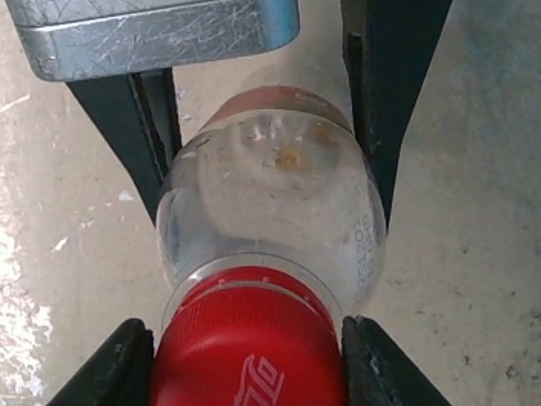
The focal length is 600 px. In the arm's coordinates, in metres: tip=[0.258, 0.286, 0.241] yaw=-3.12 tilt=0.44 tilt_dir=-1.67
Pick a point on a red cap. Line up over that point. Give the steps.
Red cap: at (248, 405)
Where the gripper would land: (241, 337)
Error right in the picture ≈ 0.001 m
Error up in the picture ≈ -0.007 m
Picture right, in the arm's axes = (cos(yaw), sin(yaw)) = (cos(-3.12), sin(-3.12)) = (-1.000, -0.022)
Picture up, in the arm's axes = (-sin(yaw), cos(yaw)) = (0.022, -1.000)
Move = error right × picture right + error up × picture up = 0.001 × (-1.000, -0.022) + (-0.007) × (0.022, -1.000) = (-0.001, 0.007) m
New position = tip + move = (0.258, 0.286) + (-0.001, 0.007) = (0.257, 0.293) m
Distance to move = √((-0.001)² + 0.007²) = 0.007 m
Lined up before moving (within 0.02 m)? 0.007 < 0.02, so yes
